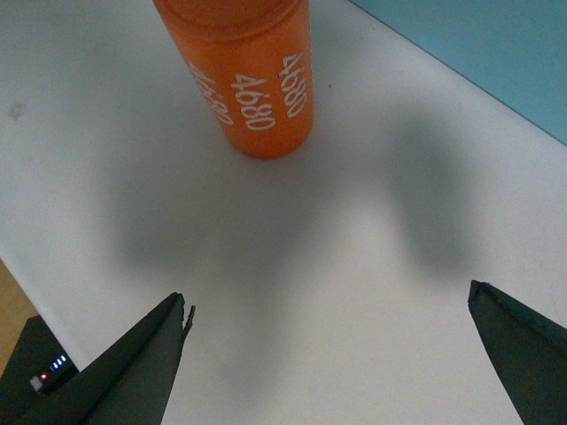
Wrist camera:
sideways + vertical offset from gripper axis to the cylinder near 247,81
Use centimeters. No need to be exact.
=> left: 2, up: 5
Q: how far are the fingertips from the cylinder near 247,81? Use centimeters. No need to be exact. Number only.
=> 7
